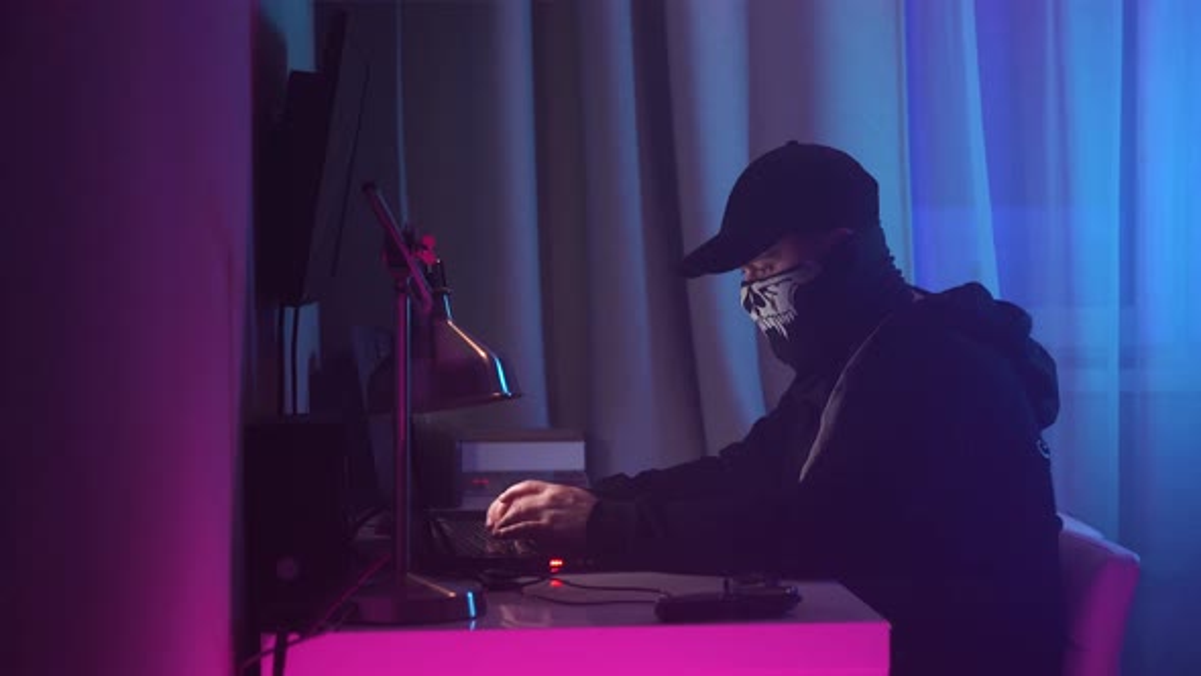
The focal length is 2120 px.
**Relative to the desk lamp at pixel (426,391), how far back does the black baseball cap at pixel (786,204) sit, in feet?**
1.7 ft

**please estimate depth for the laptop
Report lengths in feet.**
8.8 ft

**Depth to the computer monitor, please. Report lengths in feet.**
8.2 ft

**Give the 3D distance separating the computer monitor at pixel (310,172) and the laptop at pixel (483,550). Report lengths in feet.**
1.8 ft

